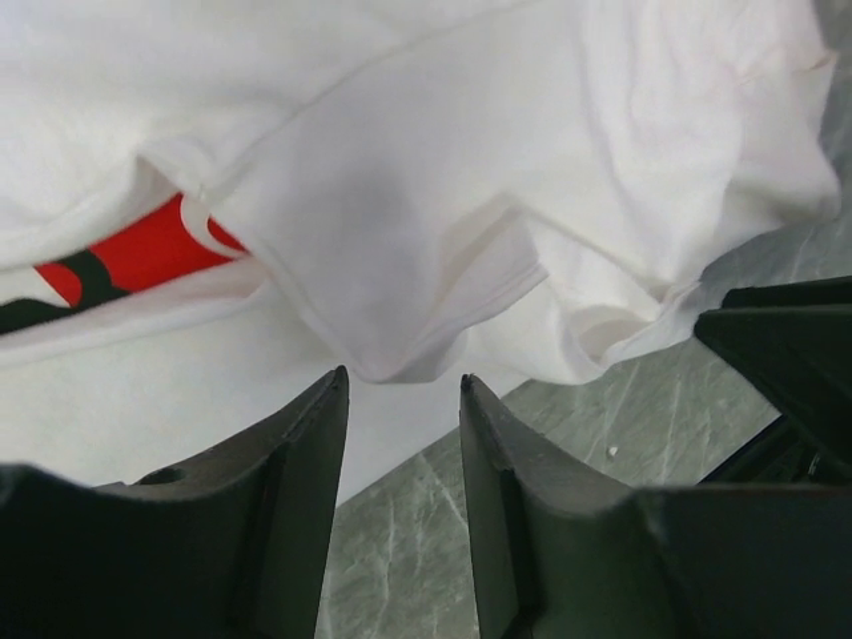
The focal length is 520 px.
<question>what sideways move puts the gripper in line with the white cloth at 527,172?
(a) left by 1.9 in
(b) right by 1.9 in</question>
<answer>(b)</answer>
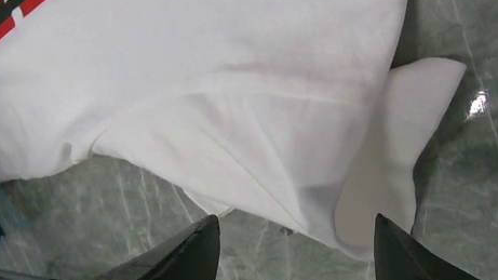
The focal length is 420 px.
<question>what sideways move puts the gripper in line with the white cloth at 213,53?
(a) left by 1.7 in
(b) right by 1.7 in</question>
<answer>(a)</answer>
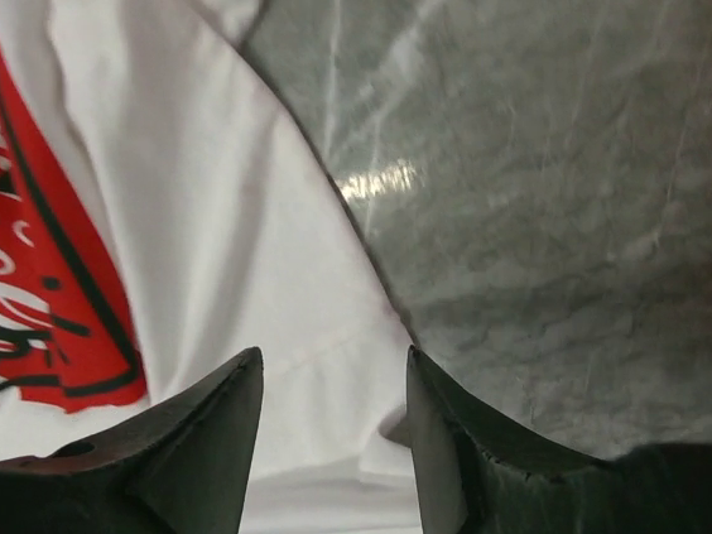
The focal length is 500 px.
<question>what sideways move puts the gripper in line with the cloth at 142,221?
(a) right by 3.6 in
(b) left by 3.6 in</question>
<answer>(b)</answer>
